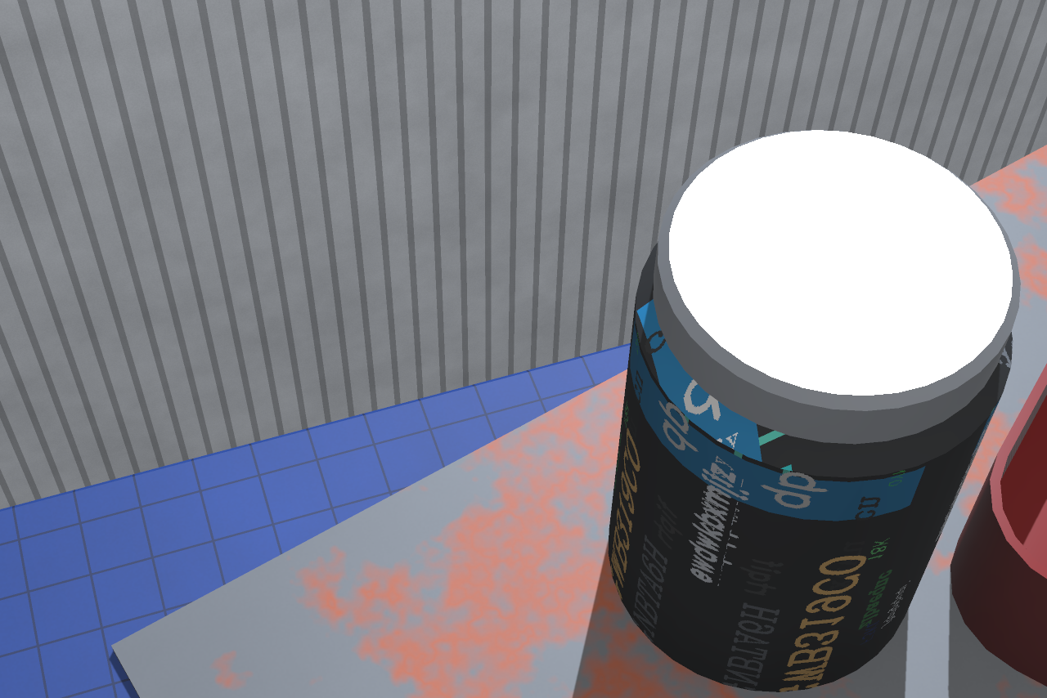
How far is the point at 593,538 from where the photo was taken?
16.58 inches

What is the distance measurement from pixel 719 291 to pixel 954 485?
0.224ft

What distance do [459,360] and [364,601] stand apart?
671mm

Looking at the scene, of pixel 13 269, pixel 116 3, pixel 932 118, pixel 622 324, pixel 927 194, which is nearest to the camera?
pixel 927 194

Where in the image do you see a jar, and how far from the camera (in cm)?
(803, 402), 30.1 cm

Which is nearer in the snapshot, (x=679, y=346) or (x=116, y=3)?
(x=679, y=346)

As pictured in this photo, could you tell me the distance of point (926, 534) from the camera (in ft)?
1.145

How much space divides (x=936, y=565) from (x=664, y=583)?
0.085m

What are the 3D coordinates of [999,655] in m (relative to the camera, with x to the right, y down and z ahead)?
(0.116, 0.074, 0.402)

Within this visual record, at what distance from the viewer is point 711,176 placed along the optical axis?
13.04 inches

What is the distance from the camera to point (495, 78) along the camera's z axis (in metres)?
0.884

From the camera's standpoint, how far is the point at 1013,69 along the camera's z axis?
1026 mm

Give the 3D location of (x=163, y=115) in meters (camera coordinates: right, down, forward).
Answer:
(-0.180, -0.117, 0.827)

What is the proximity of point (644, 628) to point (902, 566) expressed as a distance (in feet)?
0.232

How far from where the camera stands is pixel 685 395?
32.1 centimetres

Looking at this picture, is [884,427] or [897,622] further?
[897,622]

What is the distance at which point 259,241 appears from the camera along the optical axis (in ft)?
3.032

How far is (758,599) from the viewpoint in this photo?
356mm
